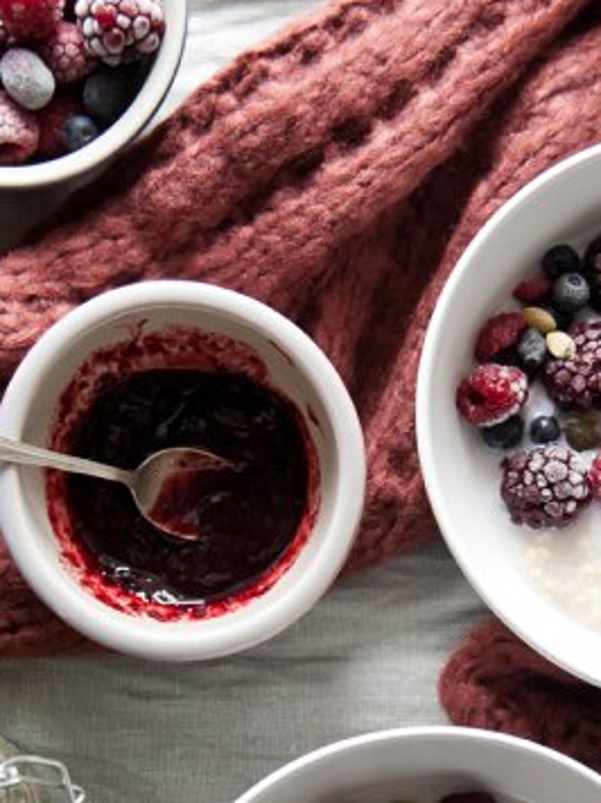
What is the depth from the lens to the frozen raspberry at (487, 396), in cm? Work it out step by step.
Opposite edges: (455, 395), (528, 395)
Physical size across the line of sight ≈ 2.0 cm
Size in pixels = 528 − 455 = 73 px
Focal length ≈ 1960 px
Depth = focal length × physical size ÷ size in pixels = 1960 × 2.0 ÷ 73 = 53.7 cm
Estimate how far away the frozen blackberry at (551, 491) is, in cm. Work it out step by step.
Opposite edges: (499, 487), (591, 487)
Physical size across the line of sight ≈ 2.6 cm
Size in pixels = 591 − 499 = 92 px
Depth = focal length × physical size ÷ size in pixels = 1960 × 2.6 ÷ 92 = 55.4 cm
